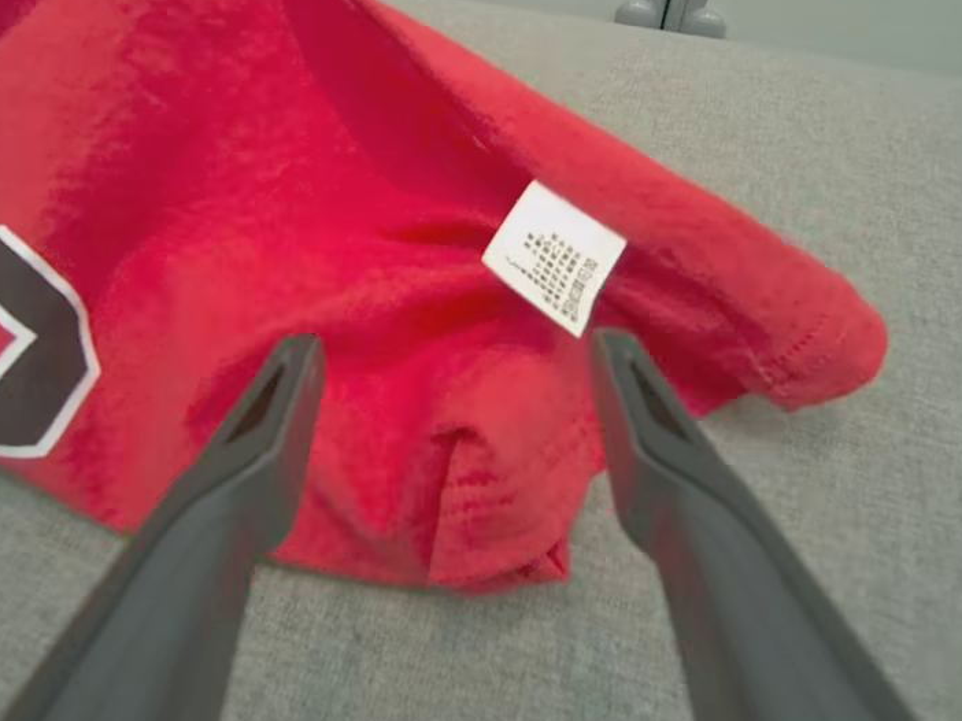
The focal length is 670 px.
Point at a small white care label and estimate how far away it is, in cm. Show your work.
Position in the image: (555, 250)
Endpoints: (502, 223), (601, 287)
Apparent span = √((601 - 502)² + (287 - 223)²) = 118 px
Actual span ≈ 2.6 cm
Depth = focal length · actual span / apparent span = 670 · 2.6 / 118 = 14.8 cm
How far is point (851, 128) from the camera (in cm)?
27.5
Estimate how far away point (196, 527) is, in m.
0.072
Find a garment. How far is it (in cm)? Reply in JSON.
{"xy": [67, 151], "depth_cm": 16.1}
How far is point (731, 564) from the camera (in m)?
0.069
